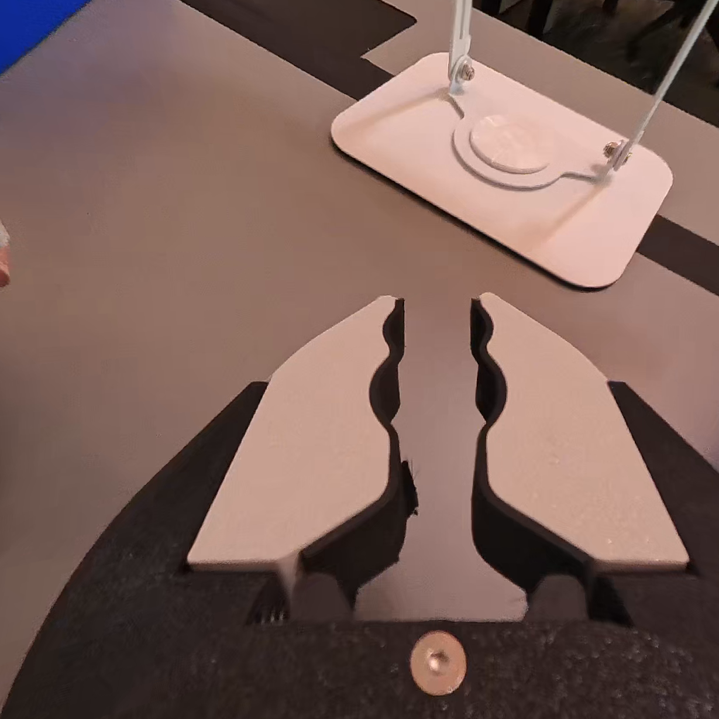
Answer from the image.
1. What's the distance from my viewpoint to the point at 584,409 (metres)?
0.082 m
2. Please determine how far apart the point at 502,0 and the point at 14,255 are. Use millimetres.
2063 mm
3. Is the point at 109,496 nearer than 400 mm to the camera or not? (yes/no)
yes
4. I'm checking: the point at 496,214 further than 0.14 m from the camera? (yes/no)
yes
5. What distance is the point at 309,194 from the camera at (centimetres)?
30.5 cm
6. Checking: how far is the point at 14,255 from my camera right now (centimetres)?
28.0 cm
